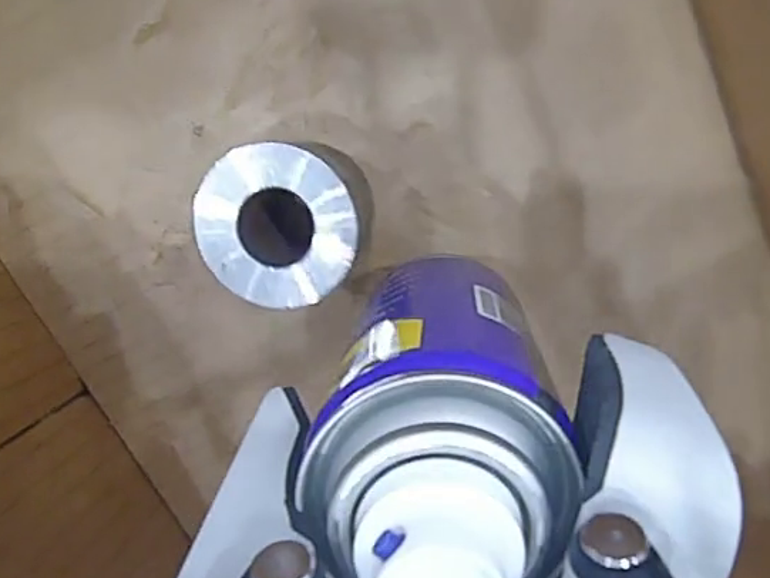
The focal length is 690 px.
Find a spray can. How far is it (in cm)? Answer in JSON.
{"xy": [440, 474], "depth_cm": 11.1}
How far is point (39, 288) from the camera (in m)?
0.274
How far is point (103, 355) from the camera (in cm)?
28.3
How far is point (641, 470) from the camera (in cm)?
10.3
